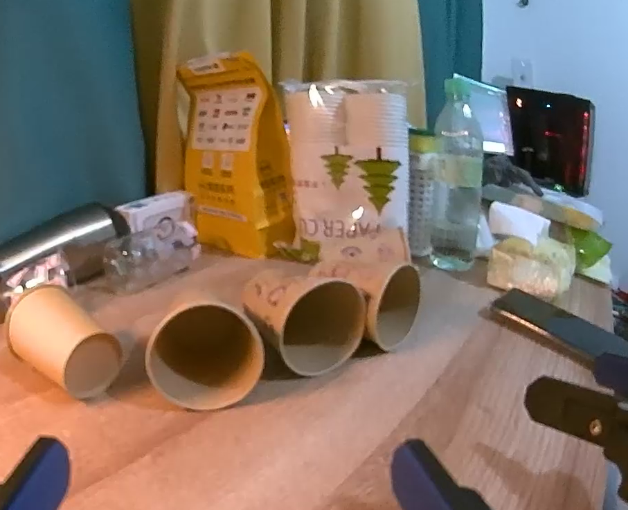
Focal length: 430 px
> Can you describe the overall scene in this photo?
A cluttered table holds several brown cups lying on their sides, with a yellow bag, a wrapped stack of white cups and a clear bottle behind them. A dark phone-like device and some soft packets sit on the right, and curtains and a dark screen are in the background. Parts of a gripper show at the edges of the view.
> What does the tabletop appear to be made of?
Wood or wood-look laminate
> The spot at (396, 71) is further than the spot at (440, 238) by how much in cm? Just the number.
37.5
> Work out how far the spot at (500, 465) is from the camera's viewpoint. Use cm. Just the number.
22.0
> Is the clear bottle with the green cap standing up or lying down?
It is standing upright.
> Is the spot at (41, 285) further back in the scene than the spot at (453, 235)?
No
> What's the distance from my viewpoint to the paper cup at pixel (205, 352) in cm? Just the number.
30.1
